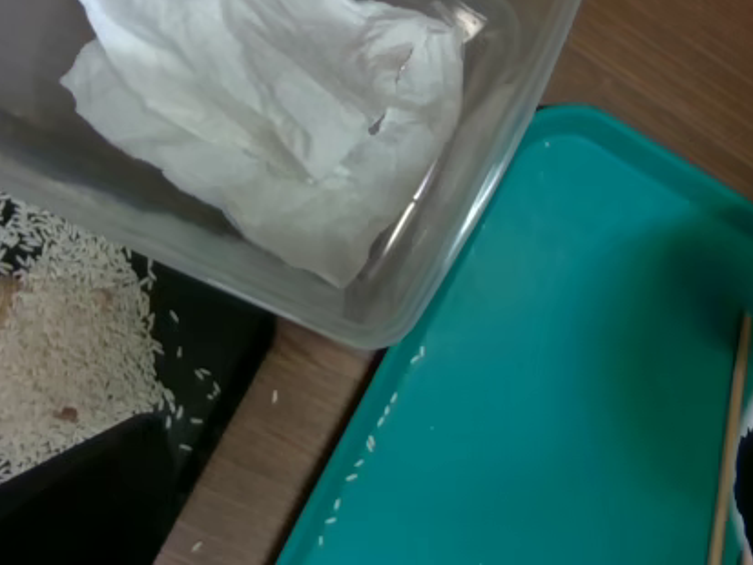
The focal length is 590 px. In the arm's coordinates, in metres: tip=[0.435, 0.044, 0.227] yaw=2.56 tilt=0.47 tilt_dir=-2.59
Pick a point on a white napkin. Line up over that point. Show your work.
White napkin: pixel (270, 84)
Spot straight below the gripper: (378, 313)
Gap right in the picture ≈ -0.044 m
Gap up in the picture ≈ 0.093 m
Picture right, in the arm's axes = (cos(yaw), sin(yaw)) = (cos(2.56), sin(2.56)) = (-0.836, 0.549)
Picture up, in the arm's axes = (-sin(yaw), cos(yaw)) = (-0.549, -0.836)
Move = gap right · picture right + gap up · picture up = -0.044 · (-0.836, 0.549) + 0.093 · (-0.549, -0.836) = (-0.014, -0.102) m
Target = tip + move = (0.435, 0.044) + (-0.014, -0.102) = (0.421, -0.058) m
Length of the move = √((-0.014)² + (-0.102)²) = 0.103 m
Lined up already (within 0.02 m)? 0.103 ≥ 0.02, so no
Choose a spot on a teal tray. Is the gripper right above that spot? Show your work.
Teal tray: pixel (542, 410)
Spot straight below the gripper: (378, 313)
Gap right in the picture ≈ 0.103 m
Gap up in the picture ≈ -0.072 m
Picture right, in the arm's axes = (cos(yaw), sin(yaw)) = (cos(2.56), sin(2.56)) = (-0.836, 0.549)
Picture up, in the arm's axes = (-sin(yaw), cos(yaw)) = (-0.549, -0.836)
Move = gap right · picture right + gap up · picture up = 0.103 · (-0.836, 0.549) + (-0.072) · (-0.549, -0.836) = (-0.047, 0.117) m
Target = tip + move = (0.435, 0.044) + (-0.047, 0.117) = (0.388, 0.161) m
Length of the move = √((-0.047)² + 0.117²) = 0.126 m
Lined up (within 0.02 m)? 0.126 ≥ 0.02, so no
